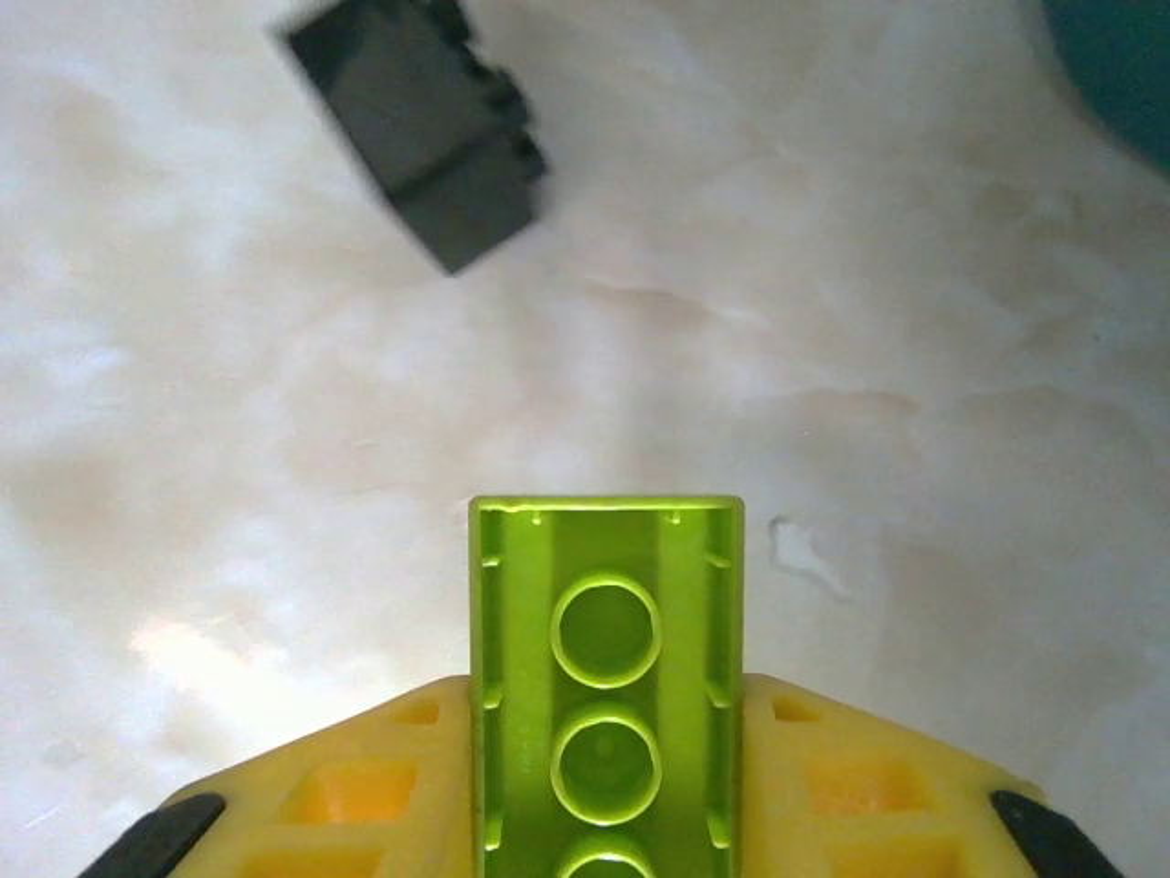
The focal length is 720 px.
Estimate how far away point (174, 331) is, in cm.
12.9
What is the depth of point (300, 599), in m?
0.123
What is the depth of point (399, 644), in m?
0.121
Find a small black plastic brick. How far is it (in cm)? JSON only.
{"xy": [432, 119], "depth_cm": 9.5}
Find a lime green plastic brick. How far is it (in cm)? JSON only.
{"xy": [607, 602], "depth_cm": 8.4}
